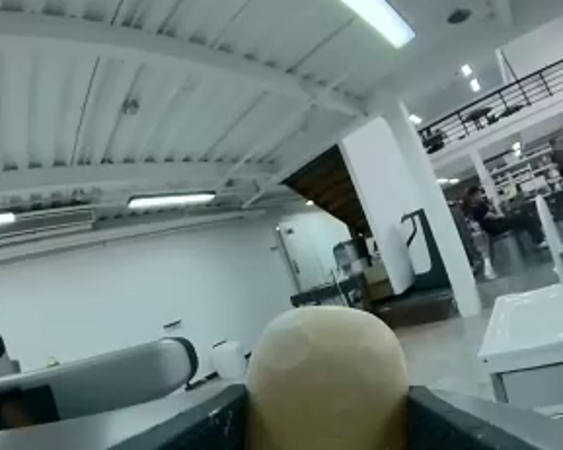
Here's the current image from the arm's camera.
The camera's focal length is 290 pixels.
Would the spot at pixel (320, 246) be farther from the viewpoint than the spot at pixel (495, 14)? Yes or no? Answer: Yes
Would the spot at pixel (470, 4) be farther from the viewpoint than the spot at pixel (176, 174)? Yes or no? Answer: No
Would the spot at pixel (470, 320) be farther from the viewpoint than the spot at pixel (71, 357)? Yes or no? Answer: No
